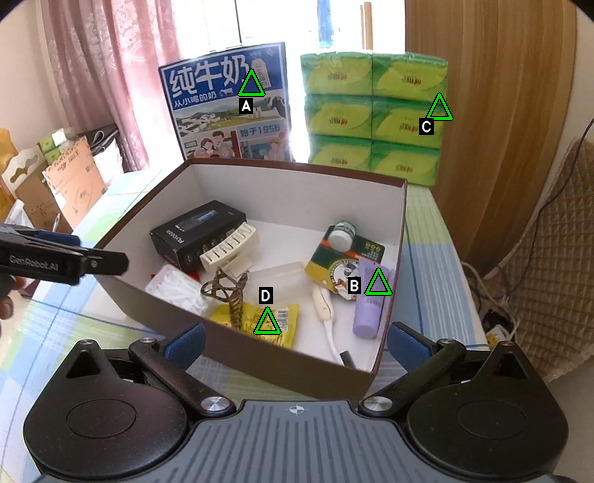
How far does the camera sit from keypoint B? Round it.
0.34m

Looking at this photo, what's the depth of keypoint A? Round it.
0.42m

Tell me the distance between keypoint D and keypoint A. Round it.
0.40m

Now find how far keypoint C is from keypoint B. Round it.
0.33m

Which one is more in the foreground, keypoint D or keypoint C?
keypoint D

